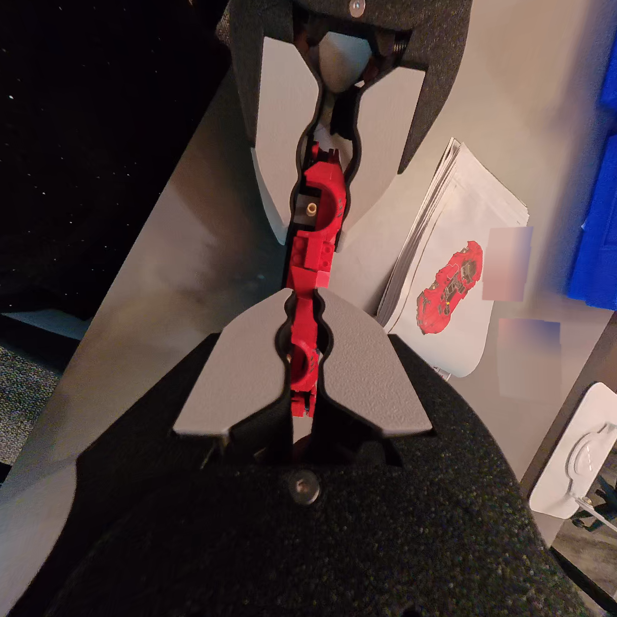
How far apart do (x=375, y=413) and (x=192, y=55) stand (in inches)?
9.74

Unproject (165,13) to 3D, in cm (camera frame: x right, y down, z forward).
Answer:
(-9.0, -18.7, 16.4)

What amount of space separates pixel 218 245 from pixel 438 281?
19.8 centimetres

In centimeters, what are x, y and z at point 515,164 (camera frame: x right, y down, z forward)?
(21.2, -14.8, 26.5)

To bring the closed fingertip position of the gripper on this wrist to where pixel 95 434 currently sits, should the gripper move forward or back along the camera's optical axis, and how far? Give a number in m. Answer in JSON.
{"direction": "forward", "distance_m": 0.039}

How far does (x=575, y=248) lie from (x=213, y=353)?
17.52 inches

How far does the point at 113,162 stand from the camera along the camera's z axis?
0.562 feet

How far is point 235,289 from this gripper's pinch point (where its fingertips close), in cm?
7.5

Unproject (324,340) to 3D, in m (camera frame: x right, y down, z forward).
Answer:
(0.006, 0.013, 0.100)

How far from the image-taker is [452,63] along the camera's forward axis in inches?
4.36

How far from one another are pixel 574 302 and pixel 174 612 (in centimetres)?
48.5

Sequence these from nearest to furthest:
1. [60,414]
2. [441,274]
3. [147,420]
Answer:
[147,420] < [60,414] < [441,274]

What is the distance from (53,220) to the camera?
174 millimetres

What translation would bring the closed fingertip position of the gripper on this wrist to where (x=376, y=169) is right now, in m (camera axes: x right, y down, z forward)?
(0.037, -0.063, -0.010)

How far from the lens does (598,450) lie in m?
0.432

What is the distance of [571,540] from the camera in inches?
82.65

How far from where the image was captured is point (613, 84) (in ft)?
0.876

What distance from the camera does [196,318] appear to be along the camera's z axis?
19.2 cm

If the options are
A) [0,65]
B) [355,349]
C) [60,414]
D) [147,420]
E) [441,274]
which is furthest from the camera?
[441,274]

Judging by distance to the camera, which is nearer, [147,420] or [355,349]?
[147,420]

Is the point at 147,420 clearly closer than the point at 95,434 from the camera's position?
Yes

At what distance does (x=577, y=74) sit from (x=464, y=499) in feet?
1.424

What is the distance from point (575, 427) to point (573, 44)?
0.491 meters

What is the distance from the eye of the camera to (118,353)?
17.9cm

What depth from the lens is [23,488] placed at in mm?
175

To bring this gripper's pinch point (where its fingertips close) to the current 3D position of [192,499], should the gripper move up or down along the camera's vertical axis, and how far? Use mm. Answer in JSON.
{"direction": "down", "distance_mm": 44}

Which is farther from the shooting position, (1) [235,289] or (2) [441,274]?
(2) [441,274]
